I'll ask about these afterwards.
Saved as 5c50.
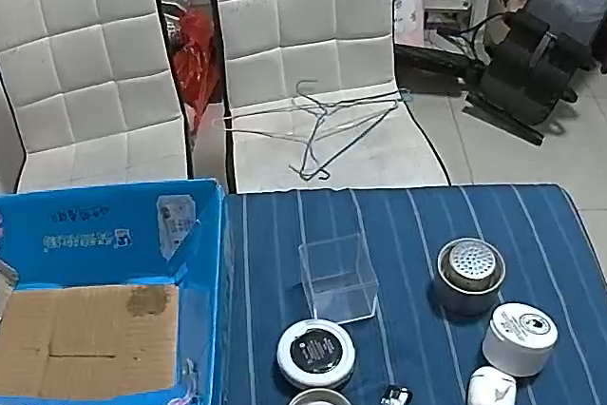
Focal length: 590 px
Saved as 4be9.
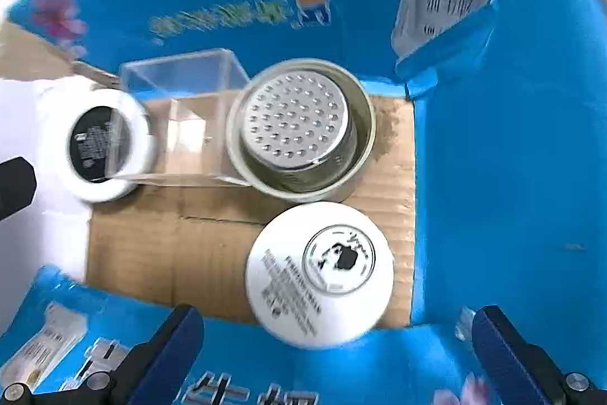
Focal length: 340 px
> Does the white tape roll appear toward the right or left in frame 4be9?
Left.
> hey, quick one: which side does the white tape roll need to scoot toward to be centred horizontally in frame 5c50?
Left.
